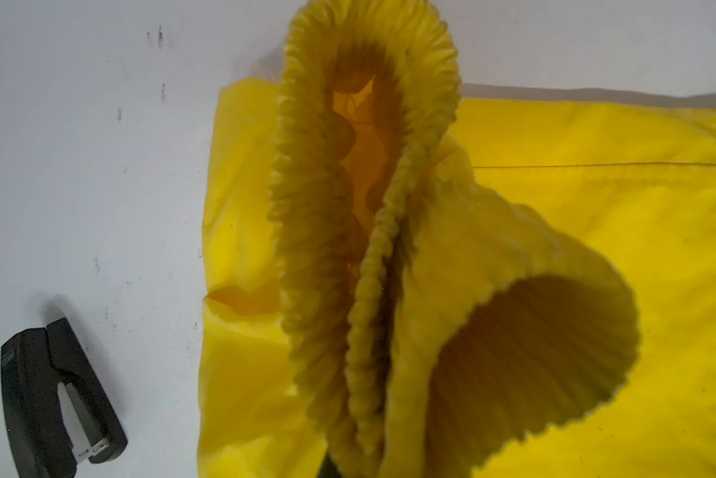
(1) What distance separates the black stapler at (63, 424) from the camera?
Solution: 10 in.
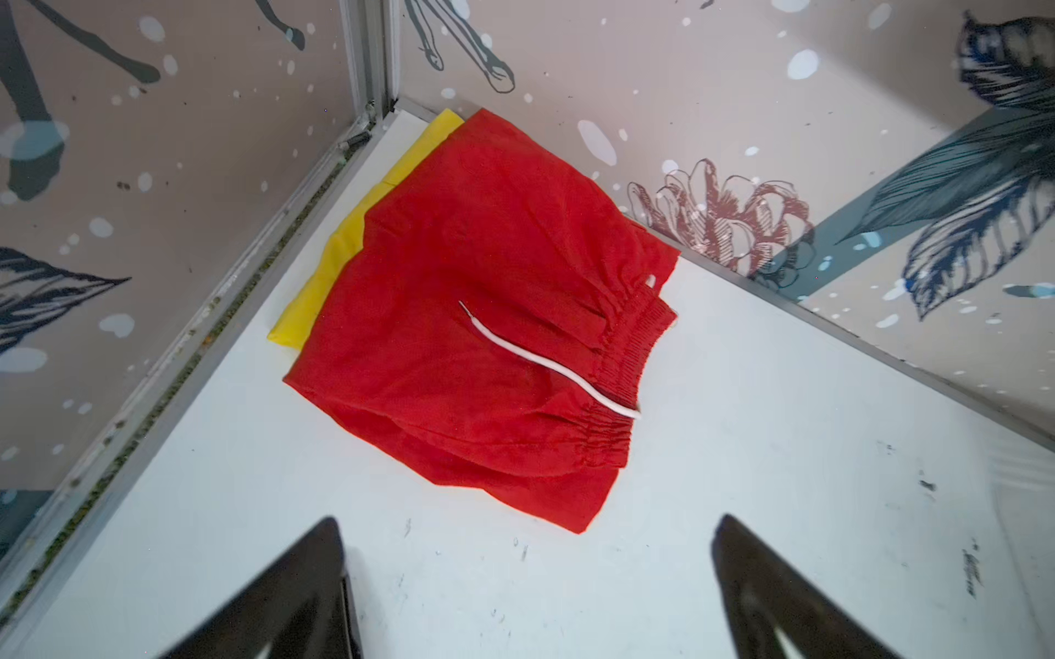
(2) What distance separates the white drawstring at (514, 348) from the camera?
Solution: 12 in.
